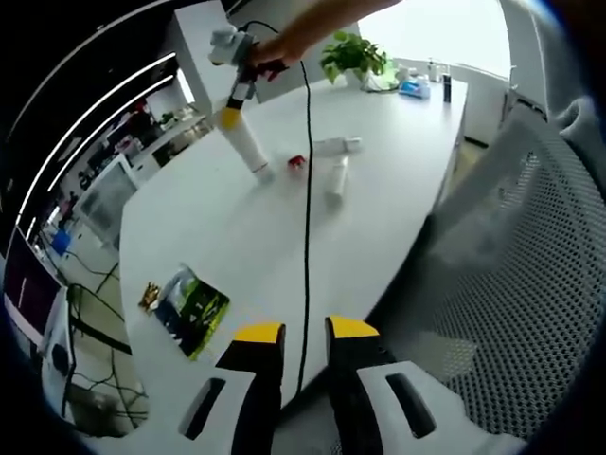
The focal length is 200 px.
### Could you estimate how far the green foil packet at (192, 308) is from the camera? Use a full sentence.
The estimated depth of the green foil packet at (192, 308) from the camera is 256 mm.

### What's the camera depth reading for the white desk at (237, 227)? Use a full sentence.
The camera's distance to the white desk at (237, 227) comes out to 352 mm.

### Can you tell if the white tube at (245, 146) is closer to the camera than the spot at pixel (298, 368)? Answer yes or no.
no

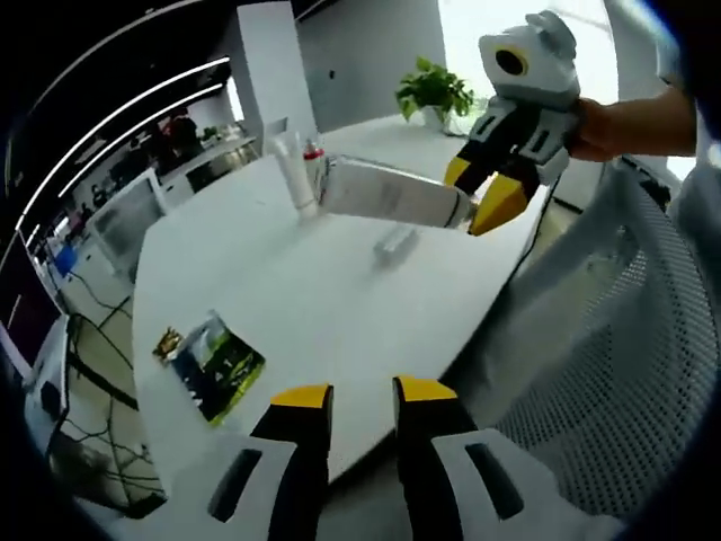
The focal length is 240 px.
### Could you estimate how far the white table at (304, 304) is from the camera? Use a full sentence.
The estimated depth of the white table at (304, 304) from the camera is 311 mm.

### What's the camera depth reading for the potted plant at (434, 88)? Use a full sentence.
The camera's distance to the potted plant at (434, 88) comes out to 809 mm.

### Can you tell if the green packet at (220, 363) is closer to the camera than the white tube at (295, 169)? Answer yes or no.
yes

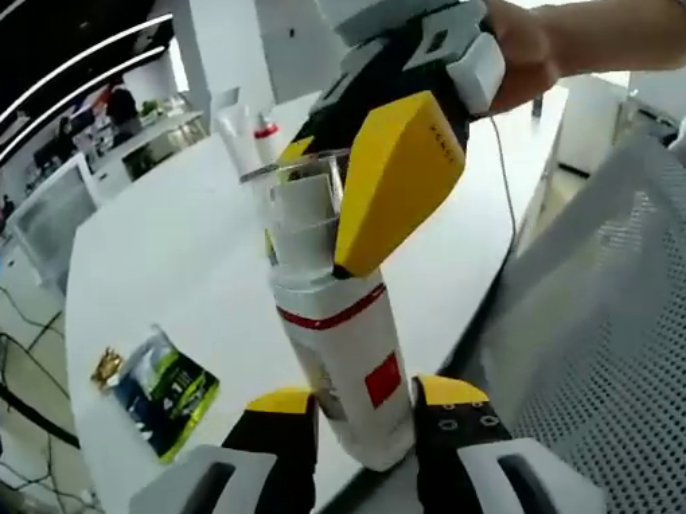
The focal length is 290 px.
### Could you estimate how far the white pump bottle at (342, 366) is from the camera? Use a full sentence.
The estimated depth of the white pump bottle at (342, 366) from the camera is 77 mm.

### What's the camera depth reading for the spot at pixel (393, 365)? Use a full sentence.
The camera's distance to the spot at pixel (393, 365) comes out to 86 mm.

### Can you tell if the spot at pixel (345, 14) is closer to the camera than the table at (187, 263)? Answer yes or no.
yes

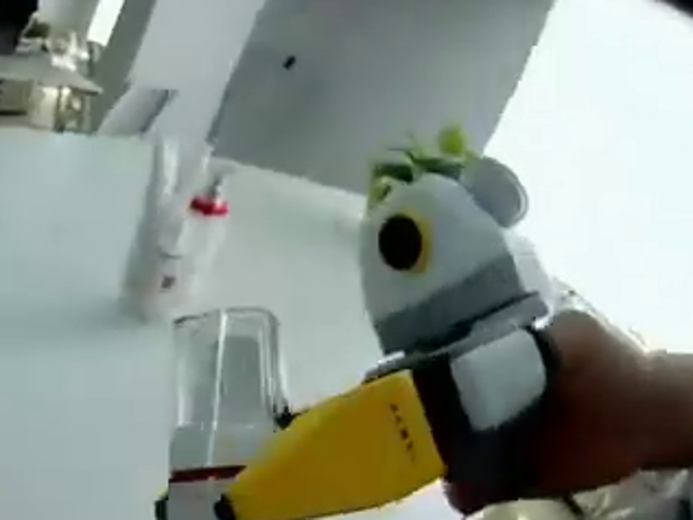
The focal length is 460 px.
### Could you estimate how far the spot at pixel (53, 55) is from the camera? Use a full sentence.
The estimated depth of the spot at pixel (53, 55) from the camera is 4076 mm.

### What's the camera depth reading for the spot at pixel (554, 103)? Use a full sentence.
The camera's distance to the spot at pixel (554, 103) comes out to 2496 mm.

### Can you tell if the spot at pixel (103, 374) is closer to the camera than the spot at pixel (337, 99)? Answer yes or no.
yes

